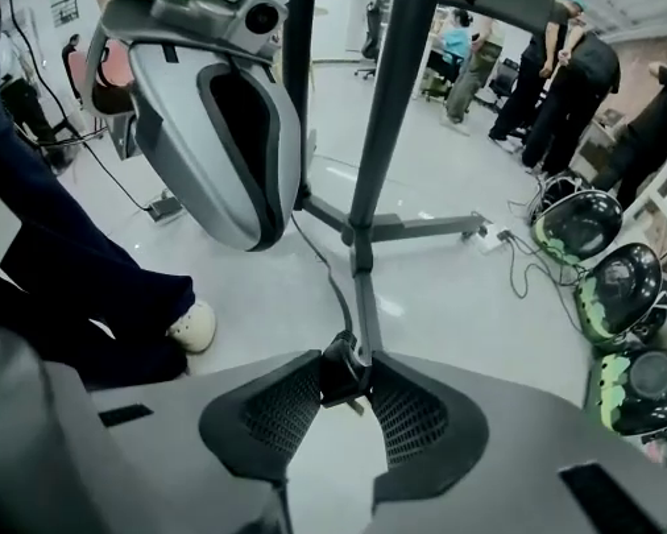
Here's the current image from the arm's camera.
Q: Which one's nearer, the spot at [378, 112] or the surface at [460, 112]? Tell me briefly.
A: Closer: the spot at [378, 112]
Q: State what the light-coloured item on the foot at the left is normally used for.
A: Protecting the foot while walking
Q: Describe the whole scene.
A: A wide-angle view looks down into a bright room with a pale, glossy floor, where dark metal poles and a grey device stand in front of an open gripper. Someone in dark trousers and a light shoe is on the left, and several people are gathered in the background. Shiny black rounded objects with green edges are lined up on the right, with cables on the floor near them.
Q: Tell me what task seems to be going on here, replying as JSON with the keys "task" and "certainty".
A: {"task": "unclear; the gripper is open and holding nothing, near a dark metal stand in a busy room", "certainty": "low"}
